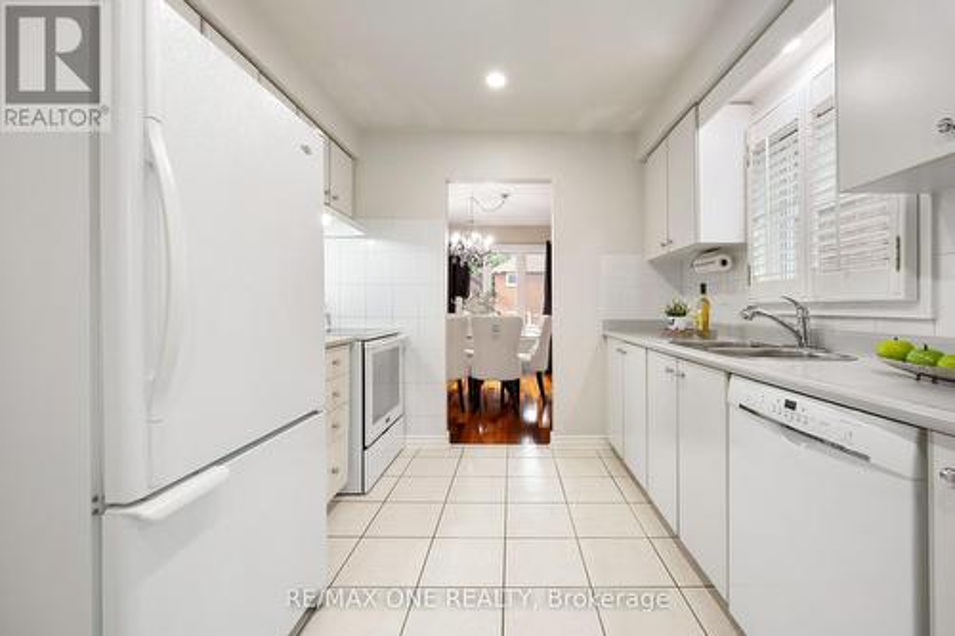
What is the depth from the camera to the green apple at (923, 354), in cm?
98.5
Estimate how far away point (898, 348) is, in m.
1.082
